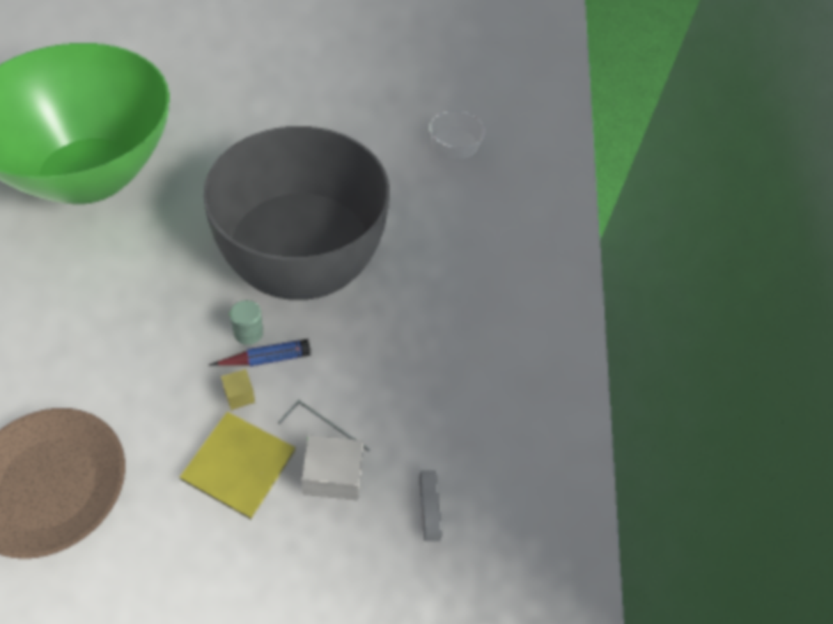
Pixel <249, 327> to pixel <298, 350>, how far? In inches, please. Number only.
2.0
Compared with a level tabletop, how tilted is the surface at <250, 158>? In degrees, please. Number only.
85
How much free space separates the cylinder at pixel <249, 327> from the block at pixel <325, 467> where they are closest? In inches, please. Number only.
4.9
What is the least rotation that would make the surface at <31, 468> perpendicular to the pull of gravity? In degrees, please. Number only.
0
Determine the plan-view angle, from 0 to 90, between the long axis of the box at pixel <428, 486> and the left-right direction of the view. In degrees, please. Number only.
86
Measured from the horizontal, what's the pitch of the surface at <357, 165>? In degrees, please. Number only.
85
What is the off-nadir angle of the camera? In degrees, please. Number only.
36
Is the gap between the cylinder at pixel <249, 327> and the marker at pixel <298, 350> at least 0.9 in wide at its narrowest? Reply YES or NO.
NO
